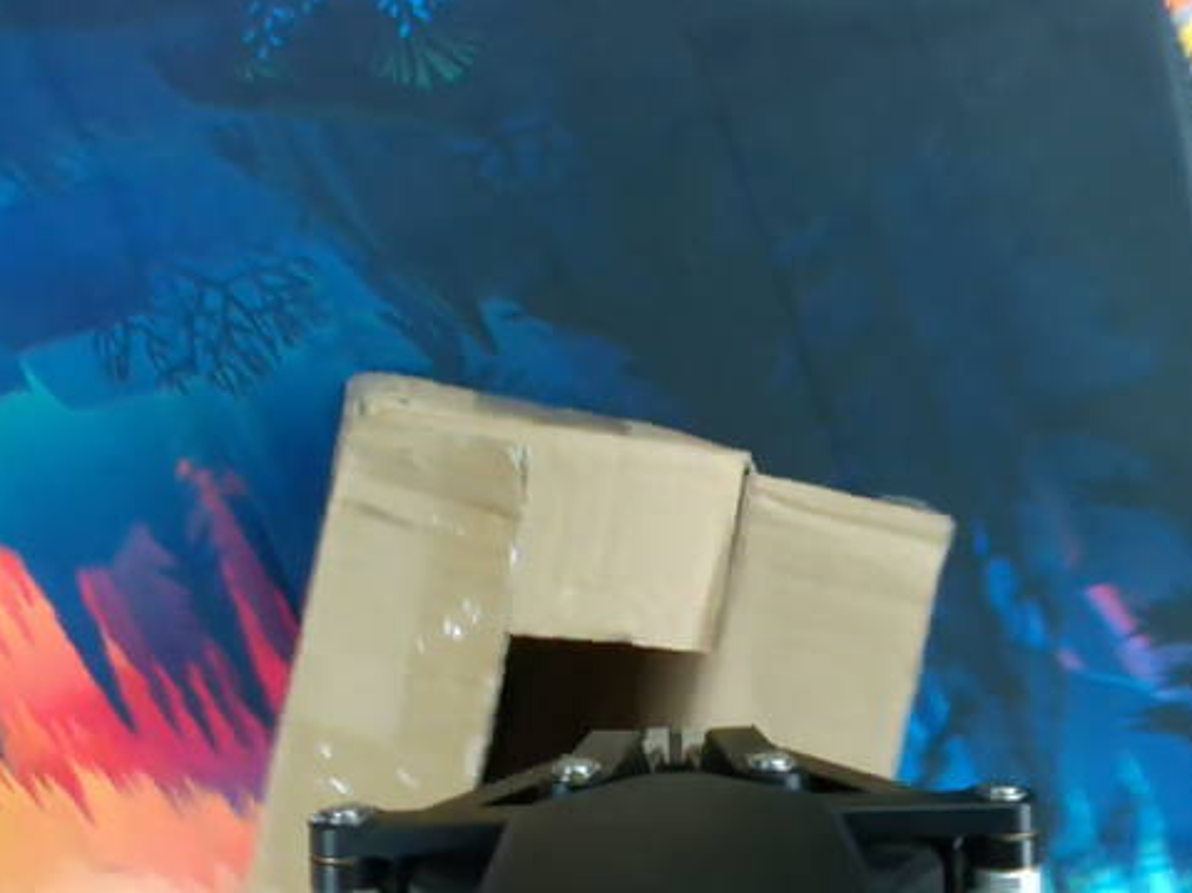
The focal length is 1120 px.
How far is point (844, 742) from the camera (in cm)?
30.9
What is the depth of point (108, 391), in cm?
39.2
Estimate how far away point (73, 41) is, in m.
0.377
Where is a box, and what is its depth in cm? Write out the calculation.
Pixel: (735, 615)
Edges: (305, 629), (898, 748)
Apparent span = √((898 - 305)² + (748 - 629)²) = 605 px
Real span ≈ 16.0 cm
Distance from the camera = focal length · real span / apparent span = 1120 · 16.0 / 605 = 29.6 cm
